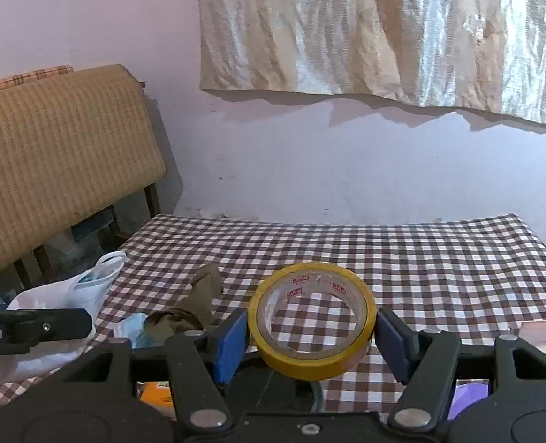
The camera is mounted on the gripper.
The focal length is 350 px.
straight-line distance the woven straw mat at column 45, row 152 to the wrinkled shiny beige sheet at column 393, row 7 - 104 centimetres
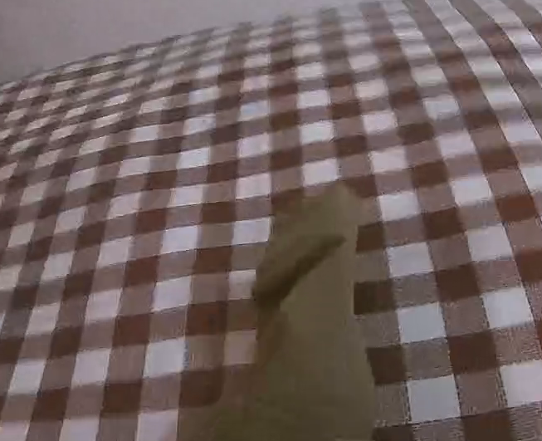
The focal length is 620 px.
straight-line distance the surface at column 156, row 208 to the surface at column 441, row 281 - 13 centimetres
